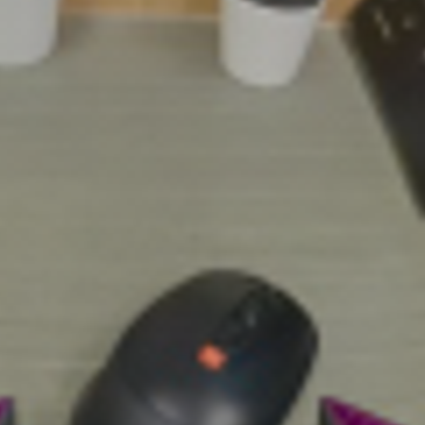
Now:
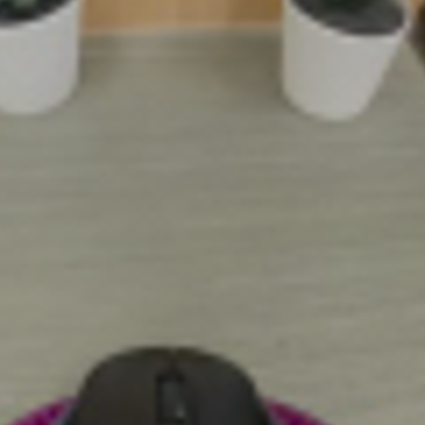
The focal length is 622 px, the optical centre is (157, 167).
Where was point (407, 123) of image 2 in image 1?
[326, 95]
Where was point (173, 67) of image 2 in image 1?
[134, 42]
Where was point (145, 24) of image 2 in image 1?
[115, 9]
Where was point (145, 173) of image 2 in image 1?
[99, 113]
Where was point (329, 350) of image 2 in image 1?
[233, 248]
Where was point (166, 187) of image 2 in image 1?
[115, 124]
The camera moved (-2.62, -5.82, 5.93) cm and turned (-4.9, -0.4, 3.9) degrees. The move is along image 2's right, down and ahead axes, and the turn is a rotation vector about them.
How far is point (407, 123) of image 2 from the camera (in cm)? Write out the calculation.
Match in image 1: (326, 95)
Lens distortion: too large to triangulate
Depth by eye ~ 29.3 cm
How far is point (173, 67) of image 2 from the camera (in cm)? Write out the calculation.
Match in image 1: (134, 42)
Lens distortion: small
With the camera's turn undone = (134, 42) rotated by (4.9, 0.4, -3.9) degrees = (127, -13)
Parallax in y = -13 - 67 = -80 px
Pixels from centre = -13 - 167 = -180 px
Depth = (focal length * move down - pixels from centre * move ahead) / parallax = (622 * (-5.82) - (-180) * 5.93) / (-80) = (-3620.04 - (-1067.4)) / (-80) = -2552.64 / (-80) = 31.9 cm
